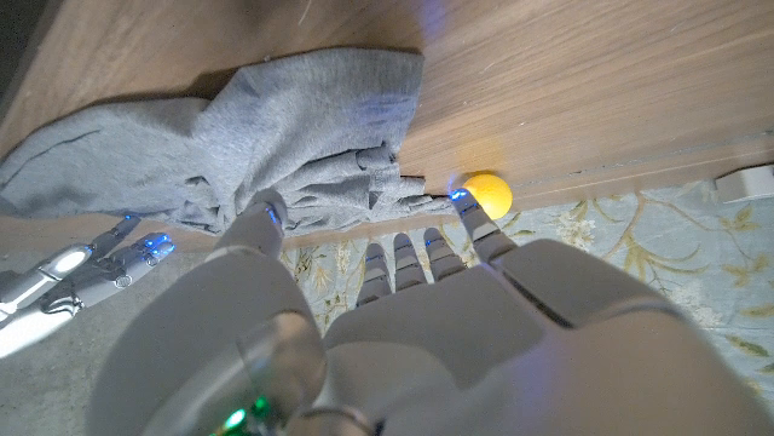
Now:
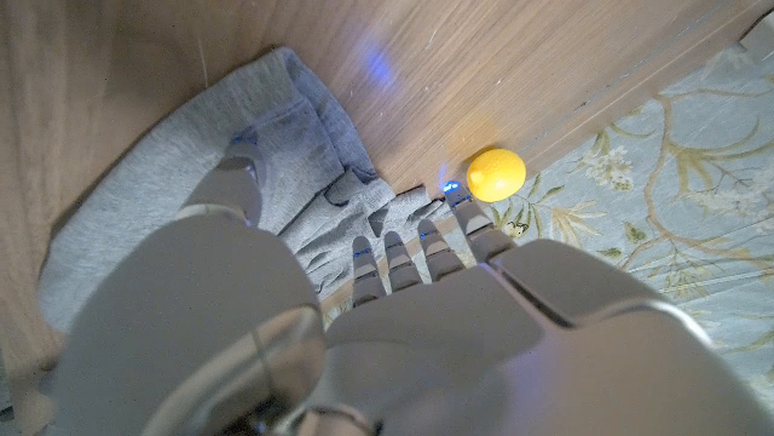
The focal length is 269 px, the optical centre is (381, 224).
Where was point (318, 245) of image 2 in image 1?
[318, 190]
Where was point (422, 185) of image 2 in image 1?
[423, 178]
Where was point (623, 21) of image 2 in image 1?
[635, 122]
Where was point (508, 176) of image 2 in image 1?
[496, 203]
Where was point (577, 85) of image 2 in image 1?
[580, 155]
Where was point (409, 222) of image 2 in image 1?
[399, 203]
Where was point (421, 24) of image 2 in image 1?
[484, 54]
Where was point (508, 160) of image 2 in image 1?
[501, 190]
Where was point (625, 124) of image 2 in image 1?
[604, 204]
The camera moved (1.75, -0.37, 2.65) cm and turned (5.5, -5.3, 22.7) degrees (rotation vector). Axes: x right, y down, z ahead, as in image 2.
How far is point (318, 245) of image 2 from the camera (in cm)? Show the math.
Same point in image 1: (318, 190)
Lens distortion: small
With the camera's turn undone = (318, 190) rotated by (-5.5, 5.3, -22.7) degrees = (340, 237)
Parallax in x = 340 - 318 = 22 px
Pixels from centre = 340 - 381 = -41 px
Depth = (focal length * move right - pixels from centre * move ahead) / parallax = (269 * 1.75 - (-41) * 2.65) / 22 = (470.75 - (-108.65)) / 22 = 579.4 / 22 = 26.3 cm
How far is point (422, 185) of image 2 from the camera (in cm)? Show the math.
Same point in image 1: (423, 178)
Lens distortion: small
With the camera's turn undone = (423, 178) rotated by (-5.5, 5.3, -22.7) degrees = (431, 186)
Parallax in x = 431 - 422 = 9 px, too small to triangulate
Estimated depth ≈ 32.9 cm
